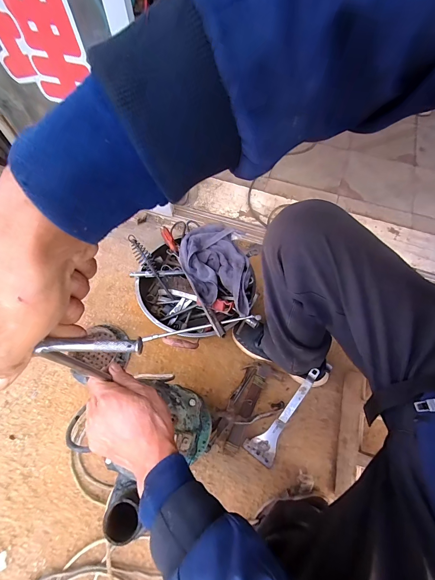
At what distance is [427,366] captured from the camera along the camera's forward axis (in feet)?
1.33

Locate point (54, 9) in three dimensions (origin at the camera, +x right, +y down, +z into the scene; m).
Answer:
(-0.387, -0.664, 0.655)

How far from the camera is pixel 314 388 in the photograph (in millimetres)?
806

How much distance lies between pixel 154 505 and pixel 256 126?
318 millimetres

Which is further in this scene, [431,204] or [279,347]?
[431,204]

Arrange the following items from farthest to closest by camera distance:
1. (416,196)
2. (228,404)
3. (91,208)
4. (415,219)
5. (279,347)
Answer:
1. (416,196)
2. (415,219)
3. (228,404)
4. (279,347)
5. (91,208)

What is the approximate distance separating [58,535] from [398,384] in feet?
2.74

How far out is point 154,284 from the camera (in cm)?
84.5

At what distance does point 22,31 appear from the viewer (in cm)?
72.8

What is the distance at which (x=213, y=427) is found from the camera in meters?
0.73

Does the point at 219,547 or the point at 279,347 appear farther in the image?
the point at 279,347

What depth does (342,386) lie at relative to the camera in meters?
0.82

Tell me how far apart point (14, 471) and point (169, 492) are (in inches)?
28.28

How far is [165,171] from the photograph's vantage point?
12.1 cm

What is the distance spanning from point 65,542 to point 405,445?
78.7 centimetres

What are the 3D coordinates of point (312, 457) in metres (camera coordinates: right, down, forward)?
(0.253, 0.446, 0.736)

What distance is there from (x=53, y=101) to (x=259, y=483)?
1.30m

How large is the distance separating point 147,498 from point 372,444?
2.333 ft

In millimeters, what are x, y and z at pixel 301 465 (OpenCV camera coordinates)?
(222, 462, 730)

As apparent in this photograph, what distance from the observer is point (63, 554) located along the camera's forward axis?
0.65m

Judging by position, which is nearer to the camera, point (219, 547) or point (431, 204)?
point (219, 547)

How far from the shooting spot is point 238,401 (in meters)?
0.78

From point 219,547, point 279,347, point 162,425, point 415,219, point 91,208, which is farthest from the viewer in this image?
point 415,219
